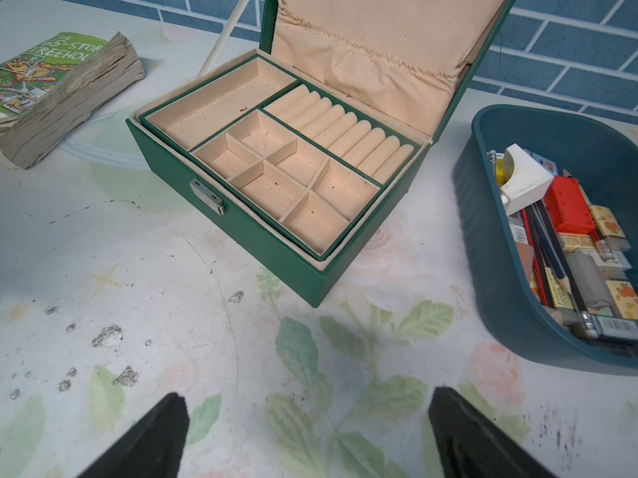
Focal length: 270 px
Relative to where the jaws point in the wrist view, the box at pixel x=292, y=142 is 58 mm up.
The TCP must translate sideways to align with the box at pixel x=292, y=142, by 12 mm left.
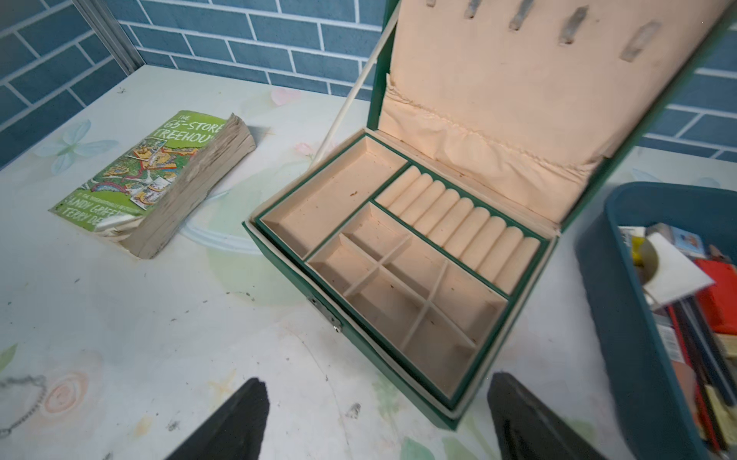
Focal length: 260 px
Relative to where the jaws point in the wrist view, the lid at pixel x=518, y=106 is 84 mm up.
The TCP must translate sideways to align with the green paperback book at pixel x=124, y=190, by 293 mm left.
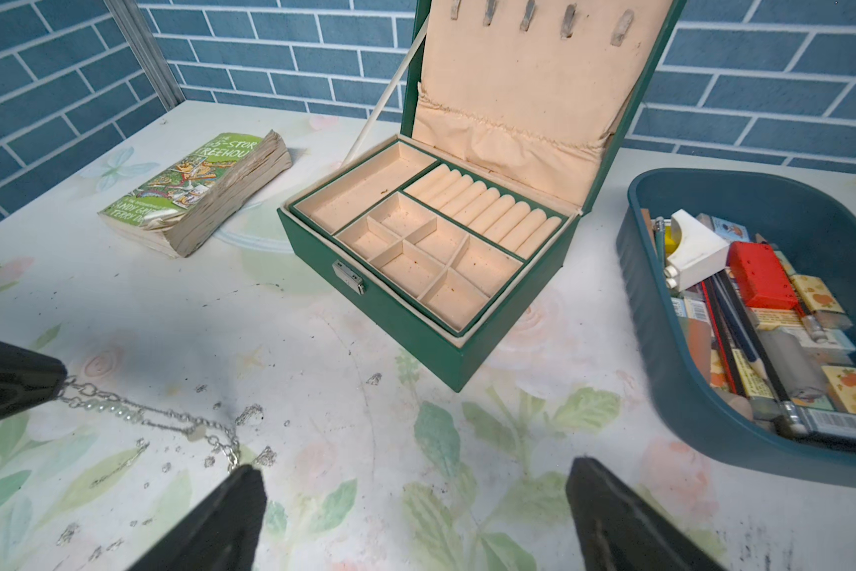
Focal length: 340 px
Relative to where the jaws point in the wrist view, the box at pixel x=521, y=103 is 89 mm up.
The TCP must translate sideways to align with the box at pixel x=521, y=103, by 107 mm right.
